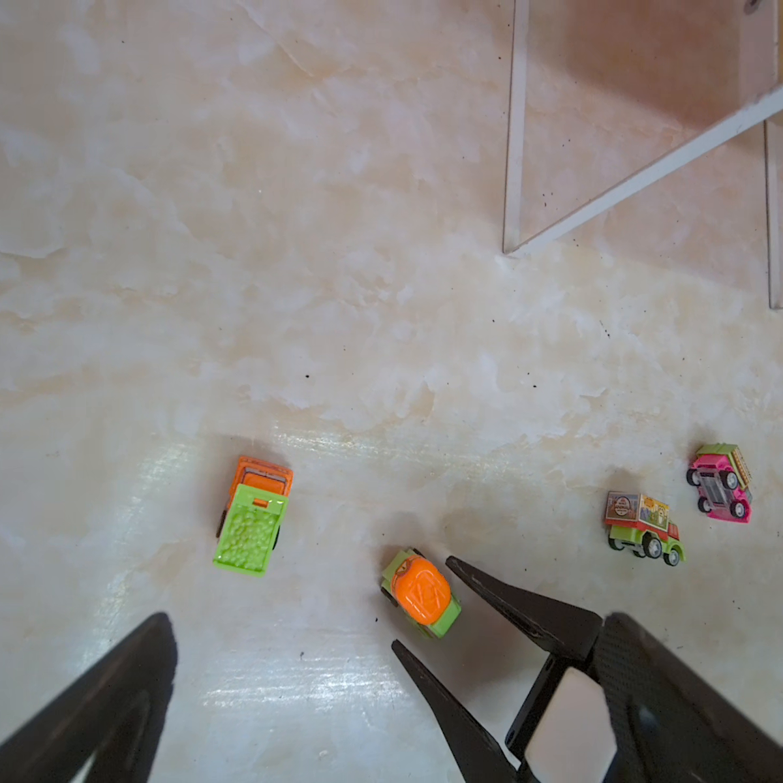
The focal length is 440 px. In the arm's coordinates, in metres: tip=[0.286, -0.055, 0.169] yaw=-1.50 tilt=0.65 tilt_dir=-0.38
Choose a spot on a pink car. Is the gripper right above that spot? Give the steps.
Pink car: pixel (719, 474)
Spot straight below the gripper: (293, 513)
Error right in the image: about 0.312 m
Error up in the image: about 0.011 m
Image right, in the arm's axes = (cos(yaw), sin(yaw)) = (cos(-1.50), sin(-1.50)) = (0.071, -0.997)
Image up, in the arm's axes = (-sin(yaw), cos(yaw)) = (0.997, 0.071)
Move = error right * image right + error up * image up = 0.312 * (0.071, -0.997) + 0.011 * (0.997, 0.071) = (0.033, -0.310) m
New position = tip + move = (0.286, -0.055) + (0.033, -0.310) = (0.319, -0.365) m
Length of the move = sqrt(0.033^2 + (-0.310)^2) = 0.312 m
Lined up (within 0.02 m)? 0.312 >= 0.02, so no
